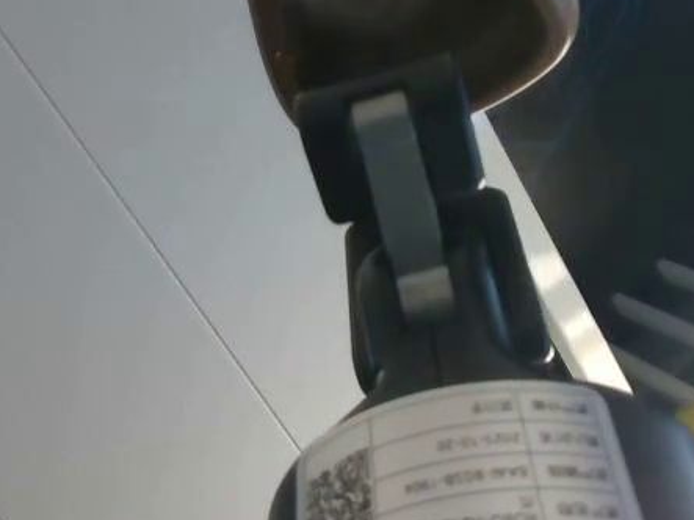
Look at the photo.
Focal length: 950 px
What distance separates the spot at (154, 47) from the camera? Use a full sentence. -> The spot at (154, 47) sits 1.4 m from the camera.
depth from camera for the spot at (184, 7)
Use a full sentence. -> From the viewpoint of this photo, the spot at (184, 7) is 1.3 m away.
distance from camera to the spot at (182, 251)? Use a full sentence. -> The camera depth at the spot at (182, 251) is 1.5 m.
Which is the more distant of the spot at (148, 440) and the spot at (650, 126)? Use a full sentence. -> Between the spot at (148, 440) and the spot at (650, 126), the more distant from the lens is the spot at (650, 126).
